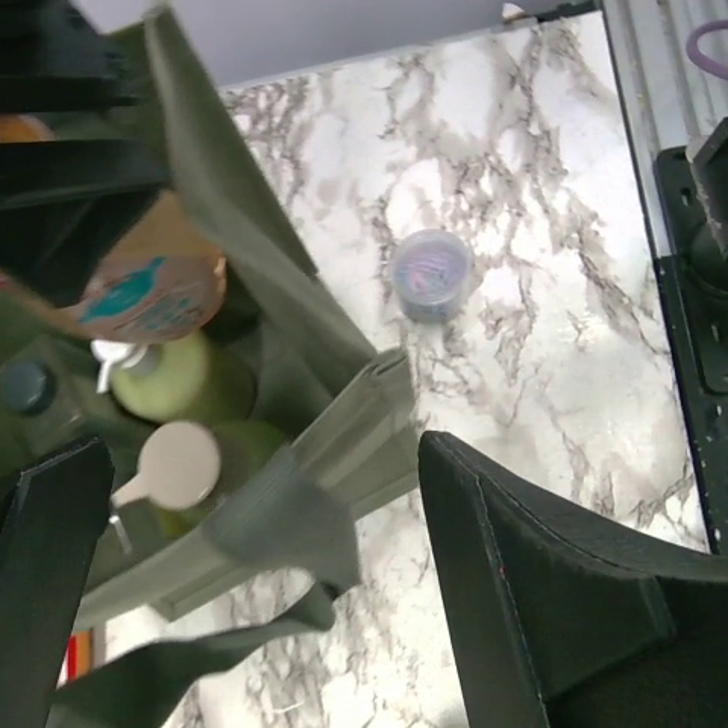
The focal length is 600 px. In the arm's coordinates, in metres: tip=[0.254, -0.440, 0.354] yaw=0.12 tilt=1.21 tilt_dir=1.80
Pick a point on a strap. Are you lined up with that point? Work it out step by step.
Strap: pixel (281, 522)
Where the gripper would land, going straight down: (306, 471)
Offset right in the picture ≈ -0.012 m
Offset up in the picture ≈ -0.016 m
Picture right, in the arm's axes = (cos(yaw), sin(yaw)) = (cos(0.12), sin(0.12)) = (0.993, 0.120)
Picture up, in the arm's axes = (-sin(yaw), cos(yaw)) = (-0.120, 0.993)
Move = offset right × picture right + offset up × picture up = -0.012 × (0.993, 0.120) + (-0.016) × (-0.120, 0.993) = (-0.010, -0.017) m
New position = tip + move = (0.254, -0.440) + (-0.010, -0.017) = (0.244, -0.457) m
Distance to move = √((-0.010)² + (-0.017)²) = 0.01972 m
Lined up (within 0.02 m)? 0.01972 < 0.02, so yes
